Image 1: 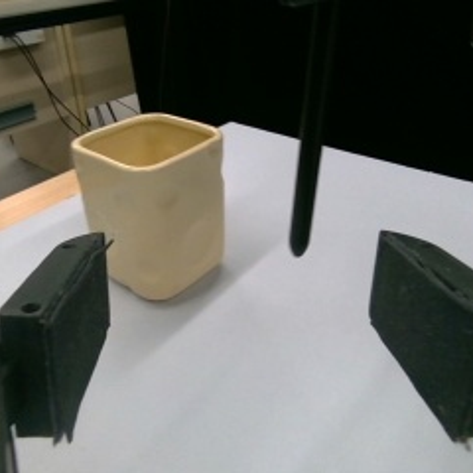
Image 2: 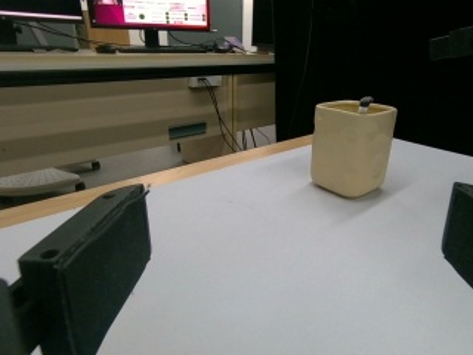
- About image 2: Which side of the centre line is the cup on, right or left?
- right
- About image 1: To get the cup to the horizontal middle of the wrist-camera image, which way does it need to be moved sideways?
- right
